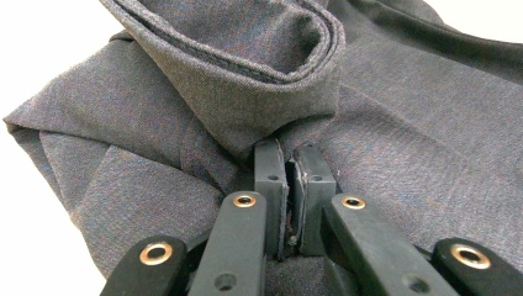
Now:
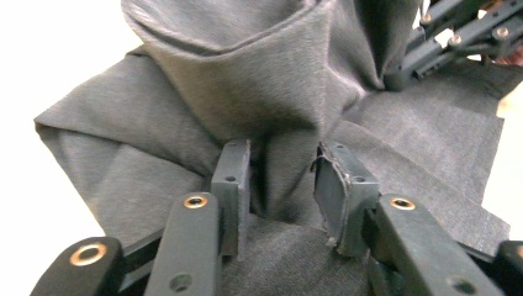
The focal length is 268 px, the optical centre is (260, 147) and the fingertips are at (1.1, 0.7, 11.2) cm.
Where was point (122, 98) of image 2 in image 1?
[112, 95]
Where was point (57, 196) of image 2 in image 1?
[35, 206]
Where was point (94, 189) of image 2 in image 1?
[79, 195]
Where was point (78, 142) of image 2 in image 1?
[57, 142]
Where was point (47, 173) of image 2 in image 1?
[24, 180]
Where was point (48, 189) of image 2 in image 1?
[25, 198]
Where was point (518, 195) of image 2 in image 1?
out of view
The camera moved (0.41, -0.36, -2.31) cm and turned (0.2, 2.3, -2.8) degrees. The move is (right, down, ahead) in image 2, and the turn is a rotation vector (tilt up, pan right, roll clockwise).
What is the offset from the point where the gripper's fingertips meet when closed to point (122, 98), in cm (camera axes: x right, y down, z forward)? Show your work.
Match in image 1: (112, 95)
Lens distortion: small
Without the rotation = (112, 95) rotated by (-0.2, -2.3, 2.8) degrees = (101, 87)
Parallax in x = 101 - 122 = -21 px
Pixels from centre = 101 - 260 = -159 px
Depth = (focal length · move right - pixels from centre · move ahead) / parallax = (268 · 0.41 - (-159) · (-2.31)) / (-21) = (109.88 - 367.29) / (-21) = -257.41 / (-21) = 12.3 cm
Right of the camera = (x - centre x) · depth / focal length = (122 - 260) · 12.3 / 268 = -6.3 cm
Down from the camera = (y - centre y) · depth / focal length = (98 - 147) · 12.3 / 268 = -2.2 cm
Offset = (right, down, depth) - fingertips = (-6.3, -2.2, 12.3) - (1.1, 0.7, 11.2) = (-7.4, -2.9, 1.1) cm
Would the fingertips close on that exact spot? no
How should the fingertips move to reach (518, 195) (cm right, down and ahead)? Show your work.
Match in image 1: out of view, so can't triangulate
Depth by eye ≈ 19.3 cm
Right of the camera ≈ 18.8 cm
Down from the camera ≈ 3.5 cm
Offset = (right, down, depth) - fingertips = (18.8, 3.5, 19.3) - (1.1, 0.7, 11.2) = (17.7, 2.8, 8.1) cm
Would the fingertips close on that exact spot? no
